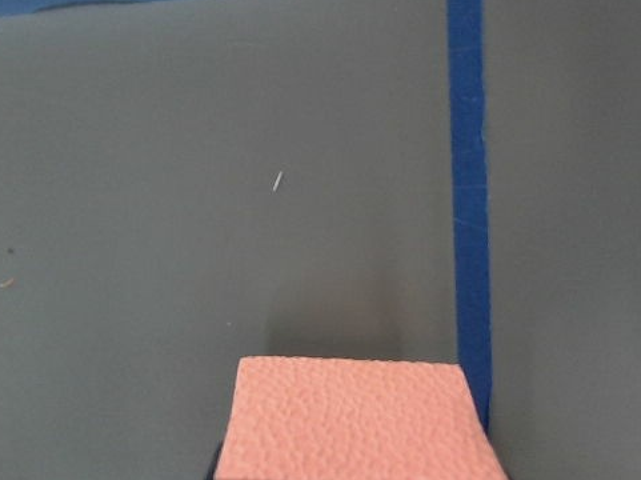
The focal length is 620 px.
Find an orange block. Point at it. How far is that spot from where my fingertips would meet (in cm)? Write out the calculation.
Where the fingertips would meet: at (349, 472), depth ≈ 16.0 cm
Orange block: at (359, 464), depth ≈ 12.5 cm
Forward = object depth − fingertip depth = 12.5 − 16.0 = -3.5 cm
Right of the fingertips ≈ -0.1 cm
Down from the fingertips ≈ -1.4 cm
Distance = √(forward² + right² + down²) = √((-3.5)² + (-0.1)² + (-1.4)²) = 3.8 cm
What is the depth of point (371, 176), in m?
0.177
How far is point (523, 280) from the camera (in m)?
0.178
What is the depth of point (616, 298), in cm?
17.7
